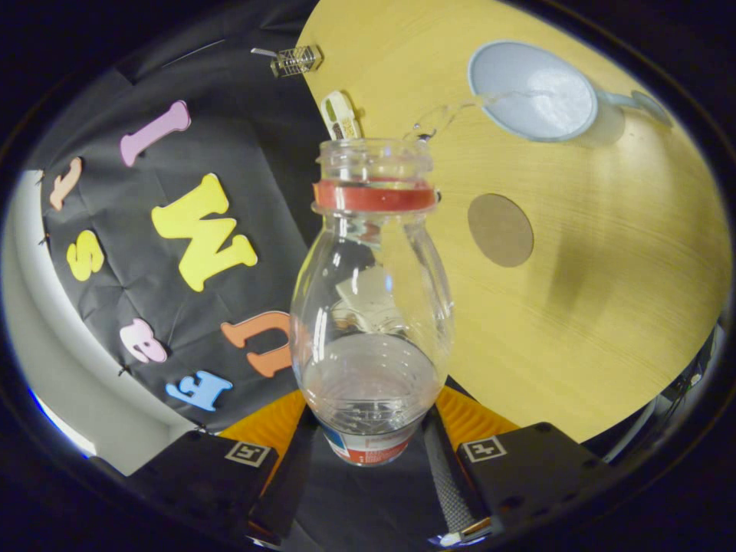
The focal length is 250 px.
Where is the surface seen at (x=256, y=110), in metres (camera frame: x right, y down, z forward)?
(-0.350, -0.602, 0.540)

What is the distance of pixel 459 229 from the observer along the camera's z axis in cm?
31.0

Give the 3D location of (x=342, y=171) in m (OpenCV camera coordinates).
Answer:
(-0.007, -0.033, 0.062)

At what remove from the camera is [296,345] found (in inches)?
3.33

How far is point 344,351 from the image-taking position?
7.7cm

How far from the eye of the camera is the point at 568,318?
0.19m

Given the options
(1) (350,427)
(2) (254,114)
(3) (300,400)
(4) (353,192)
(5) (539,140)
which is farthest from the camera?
(2) (254,114)

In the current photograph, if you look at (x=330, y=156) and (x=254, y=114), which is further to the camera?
(x=254, y=114)

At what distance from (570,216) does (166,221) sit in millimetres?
916

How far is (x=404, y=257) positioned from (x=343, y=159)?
0.04m

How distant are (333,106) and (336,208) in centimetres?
48.8

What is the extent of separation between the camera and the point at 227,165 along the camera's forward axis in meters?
0.57

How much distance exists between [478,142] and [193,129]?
80.9cm

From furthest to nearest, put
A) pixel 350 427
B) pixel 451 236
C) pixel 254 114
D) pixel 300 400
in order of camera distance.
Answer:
pixel 254 114, pixel 451 236, pixel 300 400, pixel 350 427

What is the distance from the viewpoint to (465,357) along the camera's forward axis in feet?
1.58

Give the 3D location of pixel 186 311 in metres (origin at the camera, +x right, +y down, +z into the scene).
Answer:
(-0.625, 0.138, 0.672)

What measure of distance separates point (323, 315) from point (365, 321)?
13 millimetres

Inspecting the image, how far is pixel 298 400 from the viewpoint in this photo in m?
0.11

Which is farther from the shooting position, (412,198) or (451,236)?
(451,236)

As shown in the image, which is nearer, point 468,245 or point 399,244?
point 399,244

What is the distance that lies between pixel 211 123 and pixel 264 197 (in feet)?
1.22

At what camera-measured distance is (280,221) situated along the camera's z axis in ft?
2.26

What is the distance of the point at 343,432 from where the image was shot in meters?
0.09
